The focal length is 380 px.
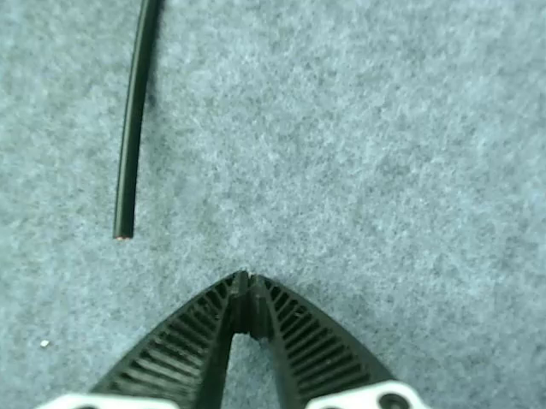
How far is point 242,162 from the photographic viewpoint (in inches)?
5.14

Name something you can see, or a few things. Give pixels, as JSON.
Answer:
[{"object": "loose cord", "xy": [134, 119]}]

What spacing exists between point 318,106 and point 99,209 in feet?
0.266

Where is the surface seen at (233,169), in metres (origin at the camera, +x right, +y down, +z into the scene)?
(-0.013, -0.012, 0.131)

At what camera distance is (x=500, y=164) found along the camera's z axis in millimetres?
130

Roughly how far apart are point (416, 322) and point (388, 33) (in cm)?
9.8

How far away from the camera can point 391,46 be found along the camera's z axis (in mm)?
131

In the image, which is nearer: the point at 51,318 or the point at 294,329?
the point at 294,329

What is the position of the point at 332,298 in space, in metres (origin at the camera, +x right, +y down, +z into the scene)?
(0.020, 0.032, 0.131)

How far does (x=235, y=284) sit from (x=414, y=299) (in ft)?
0.203

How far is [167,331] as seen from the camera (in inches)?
3.63

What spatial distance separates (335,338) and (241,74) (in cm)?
8.9

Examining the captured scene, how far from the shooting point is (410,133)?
131mm

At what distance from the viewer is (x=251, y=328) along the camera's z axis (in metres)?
0.114

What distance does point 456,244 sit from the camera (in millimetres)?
130

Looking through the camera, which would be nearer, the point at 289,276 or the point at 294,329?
the point at 294,329

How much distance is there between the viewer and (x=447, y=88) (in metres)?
0.130

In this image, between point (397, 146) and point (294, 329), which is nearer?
point (294, 329)
